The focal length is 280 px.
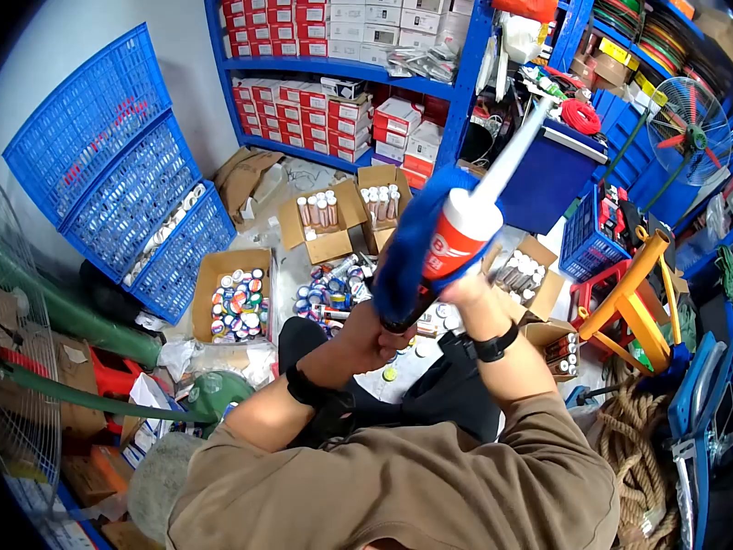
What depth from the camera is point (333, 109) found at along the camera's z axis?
1306 millimetres

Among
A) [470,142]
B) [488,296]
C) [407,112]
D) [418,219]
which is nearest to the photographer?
[418,219]

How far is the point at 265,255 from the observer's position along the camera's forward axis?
1409 mm

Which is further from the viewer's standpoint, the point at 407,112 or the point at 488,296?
the point at 407,112

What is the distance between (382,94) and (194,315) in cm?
164.7

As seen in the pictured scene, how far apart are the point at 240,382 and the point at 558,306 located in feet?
6.037

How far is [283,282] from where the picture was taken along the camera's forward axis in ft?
4.696

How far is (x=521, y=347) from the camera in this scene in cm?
34.2

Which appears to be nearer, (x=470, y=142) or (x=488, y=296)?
(x=488, y=296)

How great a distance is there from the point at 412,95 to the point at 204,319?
161.6 centimetres

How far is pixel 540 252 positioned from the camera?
131.1 cm

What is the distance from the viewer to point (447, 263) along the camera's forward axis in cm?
23.0

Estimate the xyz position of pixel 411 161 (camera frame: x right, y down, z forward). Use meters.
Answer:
(0.235, -0.601, 1.406)

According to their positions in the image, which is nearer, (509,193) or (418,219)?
(418,219)

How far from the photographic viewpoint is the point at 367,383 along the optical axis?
3.935 ft

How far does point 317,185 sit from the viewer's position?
70.78 inches

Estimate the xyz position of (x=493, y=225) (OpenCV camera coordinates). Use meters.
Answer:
(0.100, -0.039, 0.205)

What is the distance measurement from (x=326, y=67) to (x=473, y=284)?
1355 millimetres

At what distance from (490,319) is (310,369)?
0.239 meters

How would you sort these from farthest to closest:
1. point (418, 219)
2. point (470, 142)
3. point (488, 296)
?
point (470, 142), point (488, 296), point (418, 219)

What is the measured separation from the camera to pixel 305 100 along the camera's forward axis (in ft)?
4.406

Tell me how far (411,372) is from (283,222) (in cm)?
98.7

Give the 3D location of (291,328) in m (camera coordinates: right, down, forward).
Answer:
(-0.201, 0.141, 0.725)
